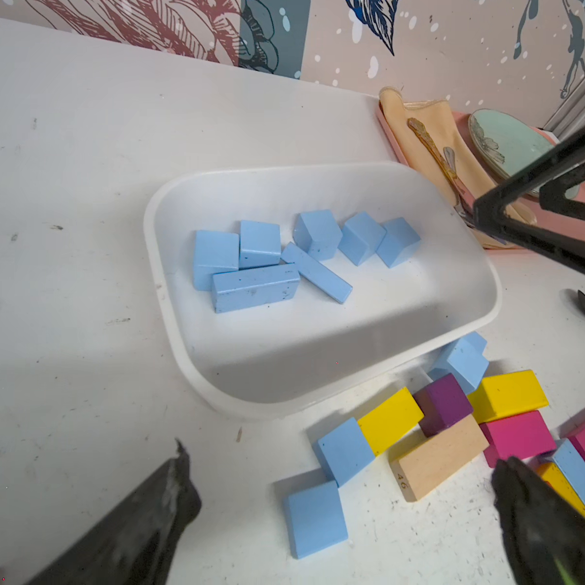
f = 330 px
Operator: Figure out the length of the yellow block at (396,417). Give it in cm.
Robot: 4.6 cm.
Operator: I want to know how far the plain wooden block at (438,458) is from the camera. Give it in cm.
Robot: 22.5 cm.
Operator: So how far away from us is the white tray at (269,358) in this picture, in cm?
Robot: 23.7 cm.
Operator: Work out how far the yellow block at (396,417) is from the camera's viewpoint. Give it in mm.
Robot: 233 mm.
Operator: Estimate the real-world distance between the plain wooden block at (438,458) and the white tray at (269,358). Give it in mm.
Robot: 134 mm.
